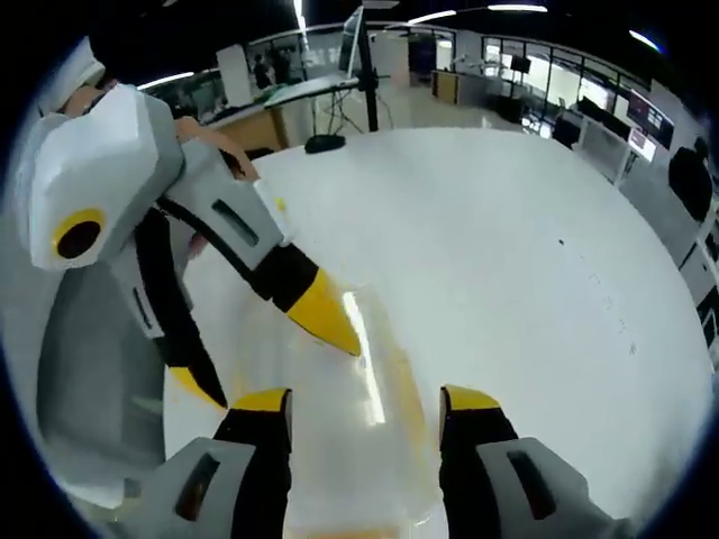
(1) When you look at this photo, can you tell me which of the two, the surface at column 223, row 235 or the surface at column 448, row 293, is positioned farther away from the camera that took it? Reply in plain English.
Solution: The farther one is the surface at column 448, row 293.
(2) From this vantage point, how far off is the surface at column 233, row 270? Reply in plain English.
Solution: Close to 0.30 m.
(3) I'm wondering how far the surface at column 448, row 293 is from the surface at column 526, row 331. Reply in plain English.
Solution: I get 0.10 m.
